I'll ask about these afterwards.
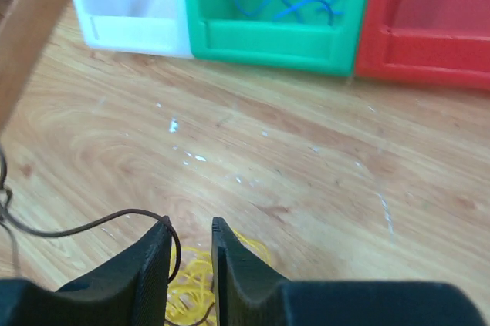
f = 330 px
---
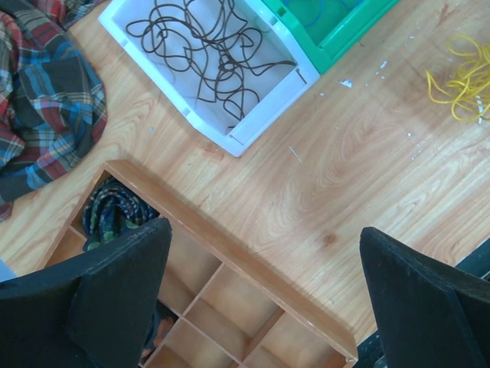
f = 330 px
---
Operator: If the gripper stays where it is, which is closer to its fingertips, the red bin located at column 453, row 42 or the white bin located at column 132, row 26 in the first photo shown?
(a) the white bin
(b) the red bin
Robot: (b) the red bin
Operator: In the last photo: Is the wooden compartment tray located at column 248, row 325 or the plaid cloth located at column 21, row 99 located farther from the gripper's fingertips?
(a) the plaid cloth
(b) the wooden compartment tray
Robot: (a) the plaid cloth
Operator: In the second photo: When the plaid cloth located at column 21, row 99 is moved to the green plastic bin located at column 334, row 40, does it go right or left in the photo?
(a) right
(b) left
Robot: (a) right
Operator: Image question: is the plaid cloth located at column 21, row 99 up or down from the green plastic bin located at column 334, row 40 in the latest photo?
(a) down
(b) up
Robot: (a) down
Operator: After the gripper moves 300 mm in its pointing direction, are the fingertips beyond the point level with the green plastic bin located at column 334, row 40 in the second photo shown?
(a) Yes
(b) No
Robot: (a) Yes
